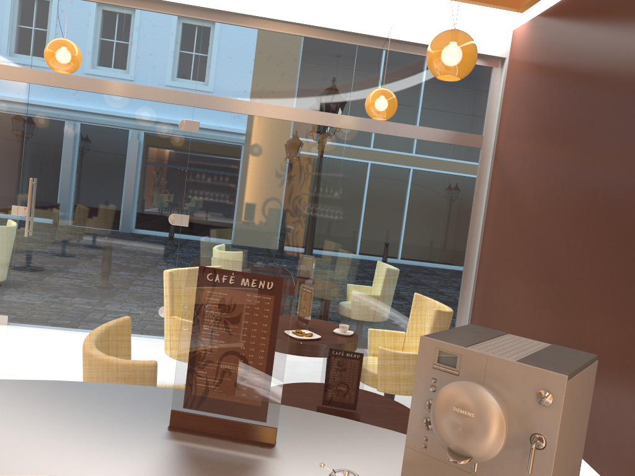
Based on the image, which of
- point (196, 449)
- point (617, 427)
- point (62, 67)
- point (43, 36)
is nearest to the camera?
point (196, 449)

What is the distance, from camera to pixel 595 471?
3.90 meters

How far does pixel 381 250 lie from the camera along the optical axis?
613 cm

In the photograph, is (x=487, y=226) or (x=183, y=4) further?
(x=487, y=226)

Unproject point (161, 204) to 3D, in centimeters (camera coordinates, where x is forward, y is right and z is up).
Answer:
(581, -165, 36)

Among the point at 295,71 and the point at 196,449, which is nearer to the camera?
the point at 196,449

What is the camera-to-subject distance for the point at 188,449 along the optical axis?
1.20 meters

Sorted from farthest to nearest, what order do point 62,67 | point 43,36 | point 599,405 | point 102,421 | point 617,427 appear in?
point 43,36, point 62,67, point 599,405, point 617,427, point 102,421

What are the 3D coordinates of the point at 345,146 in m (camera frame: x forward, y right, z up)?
(5.99, 0.31, 1.00)

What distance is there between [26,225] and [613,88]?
18.0 feet

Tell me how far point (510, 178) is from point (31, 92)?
496cm

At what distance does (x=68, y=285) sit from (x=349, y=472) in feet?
17.8

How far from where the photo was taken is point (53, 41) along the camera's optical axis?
4.58 metres

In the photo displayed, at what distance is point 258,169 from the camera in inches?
232

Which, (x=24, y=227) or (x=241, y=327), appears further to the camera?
(x=24, y=227)

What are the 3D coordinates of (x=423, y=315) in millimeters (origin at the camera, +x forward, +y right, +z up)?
(4555, 881, -645)

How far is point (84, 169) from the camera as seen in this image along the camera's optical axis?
5689mm

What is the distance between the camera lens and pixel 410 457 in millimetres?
1072

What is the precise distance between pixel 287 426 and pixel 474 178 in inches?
208

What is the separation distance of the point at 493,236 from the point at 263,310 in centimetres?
505

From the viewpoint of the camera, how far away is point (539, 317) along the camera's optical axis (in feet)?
15.7

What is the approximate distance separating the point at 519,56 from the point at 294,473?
5.64 m

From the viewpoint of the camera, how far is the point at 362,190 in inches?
238
